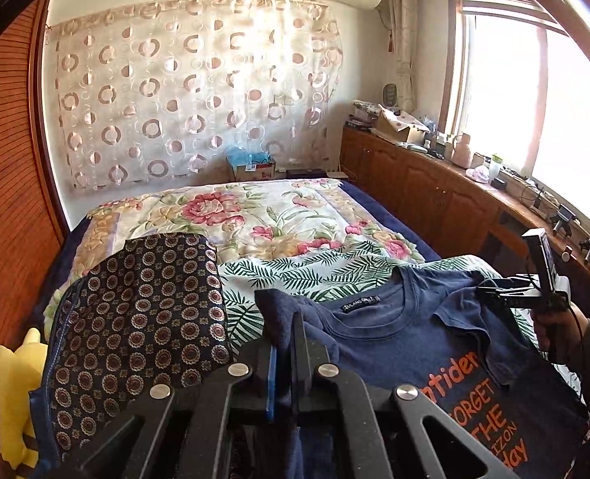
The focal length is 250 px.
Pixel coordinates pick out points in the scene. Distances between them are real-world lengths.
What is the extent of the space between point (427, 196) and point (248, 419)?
1.630 meters

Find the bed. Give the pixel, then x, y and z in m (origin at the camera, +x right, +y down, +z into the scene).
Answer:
(249, 213), at (-0.186, -0.107, 1.032)

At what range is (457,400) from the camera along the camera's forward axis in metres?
0.192

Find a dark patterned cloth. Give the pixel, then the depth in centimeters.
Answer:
[142, 308], 18.4 centimeters

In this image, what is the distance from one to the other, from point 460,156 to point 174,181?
79.00 inches

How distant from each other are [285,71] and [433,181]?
50.78 inches

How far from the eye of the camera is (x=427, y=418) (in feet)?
0.158

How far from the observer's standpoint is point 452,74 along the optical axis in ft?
4.197

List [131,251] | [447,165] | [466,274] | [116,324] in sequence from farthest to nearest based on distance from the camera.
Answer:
[447,165], [466,274], [131,251], [116,324]

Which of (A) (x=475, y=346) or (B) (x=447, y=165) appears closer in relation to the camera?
(A) (x=475, y=346)

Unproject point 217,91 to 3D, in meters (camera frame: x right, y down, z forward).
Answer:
(-0.528, -1.062, 1.511)

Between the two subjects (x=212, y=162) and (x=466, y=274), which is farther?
(x=212, y=162)

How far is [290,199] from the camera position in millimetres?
1184

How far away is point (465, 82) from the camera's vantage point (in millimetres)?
1257

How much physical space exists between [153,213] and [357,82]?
187.9 centimetres

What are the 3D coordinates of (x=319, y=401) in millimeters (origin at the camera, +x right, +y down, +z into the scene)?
(7, 47, 62)

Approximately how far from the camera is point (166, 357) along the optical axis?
0.152 metres

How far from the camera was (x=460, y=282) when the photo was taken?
0.348 m

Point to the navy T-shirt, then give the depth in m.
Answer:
[405, 345], 0.256 m

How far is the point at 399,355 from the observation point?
24.4cm

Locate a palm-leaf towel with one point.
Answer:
[303, 271]

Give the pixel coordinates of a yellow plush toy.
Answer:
[11,386]
